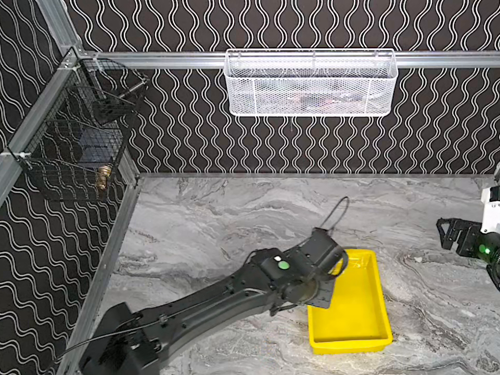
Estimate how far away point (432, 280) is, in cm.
100.4
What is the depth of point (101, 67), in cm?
94.2
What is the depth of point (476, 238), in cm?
73.7
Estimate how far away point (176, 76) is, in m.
1.022
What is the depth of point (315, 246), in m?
0.627
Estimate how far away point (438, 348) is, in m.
0.892
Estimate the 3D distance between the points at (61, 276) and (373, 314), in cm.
74.6
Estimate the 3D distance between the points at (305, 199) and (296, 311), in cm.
36.2
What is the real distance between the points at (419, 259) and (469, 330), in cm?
21.1
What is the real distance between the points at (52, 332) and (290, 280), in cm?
64.7
